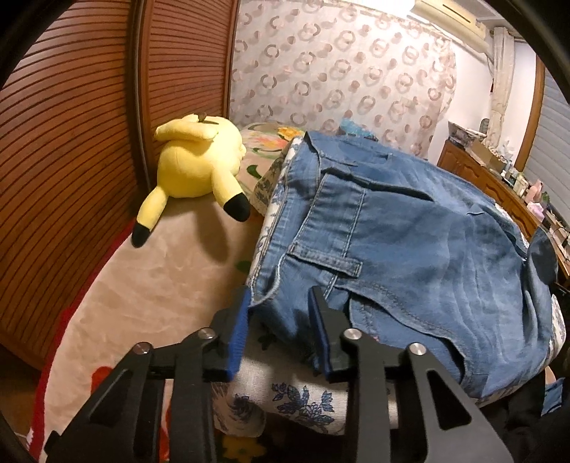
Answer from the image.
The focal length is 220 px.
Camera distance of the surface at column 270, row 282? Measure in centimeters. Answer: 14.3
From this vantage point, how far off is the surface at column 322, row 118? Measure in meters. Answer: 1.795
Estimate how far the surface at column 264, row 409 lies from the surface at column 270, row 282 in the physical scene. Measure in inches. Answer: 3.2
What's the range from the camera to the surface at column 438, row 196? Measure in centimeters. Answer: 29.2
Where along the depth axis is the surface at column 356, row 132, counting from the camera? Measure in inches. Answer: 66.8
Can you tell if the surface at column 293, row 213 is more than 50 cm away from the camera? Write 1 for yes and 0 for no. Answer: 0
